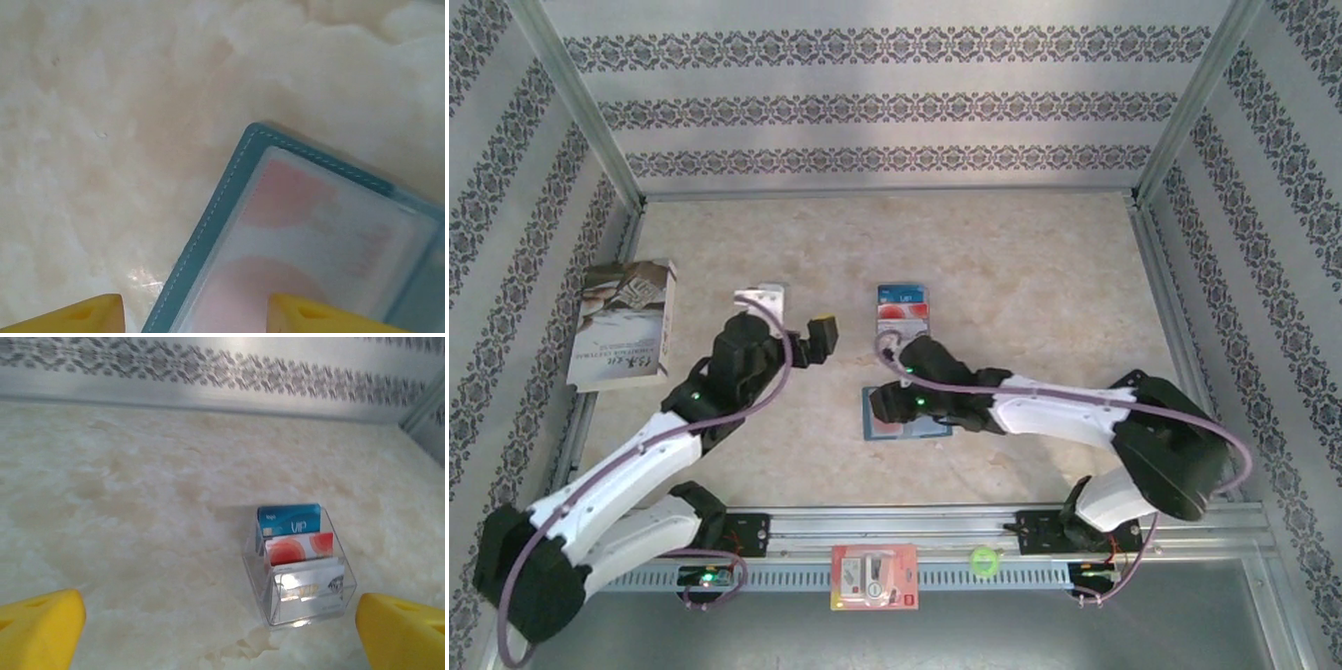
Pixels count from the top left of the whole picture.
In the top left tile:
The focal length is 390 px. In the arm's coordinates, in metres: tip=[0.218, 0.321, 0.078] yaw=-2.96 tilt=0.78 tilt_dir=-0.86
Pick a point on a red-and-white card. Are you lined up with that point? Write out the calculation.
Red-and-white card: at (273, 251)
Where the gripper would land if lowered vertically: (266, 288)
Offset right in the image ≈ 0.004 m
Offset up in the image ≈ 0.014 m
Image right, in the arm's axes = (cos(yaw), sin(yaw)) = (cos(-2.96), sin(-2.96)) = (-0.984, -0.181)
Image up, in the arm's axes = (-sin(yaw), cos(yaw)) = (0.181, -0.984)
Move = offset right × image right + offset up × image up = 0.004 × (-0.984, -0.181) + 0.014 × (0.181, -0.984) = (-0.001, -0.015) m
Goal = tip + move = (0.218, 0.321) + (-0.001, -0.015) = (0.217, 0.306) m
Distance to move = √((-0.001)² + (-0.015)²) = 0.015 m
Lined up (within 0.02 m)? 0.015 < 0.02, so yes
